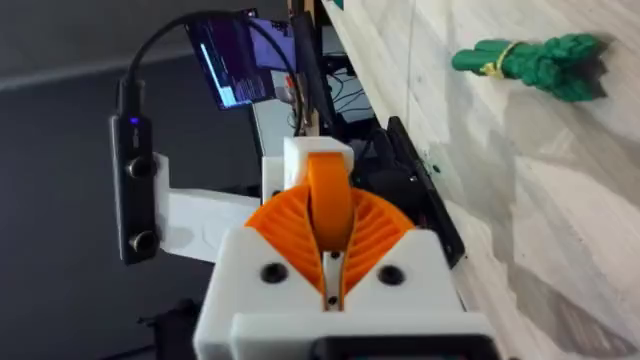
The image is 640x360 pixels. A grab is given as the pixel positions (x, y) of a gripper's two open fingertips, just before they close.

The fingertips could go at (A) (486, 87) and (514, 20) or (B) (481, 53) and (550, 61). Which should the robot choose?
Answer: A

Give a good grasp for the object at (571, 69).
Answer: [[521, 93], [529, 22]]

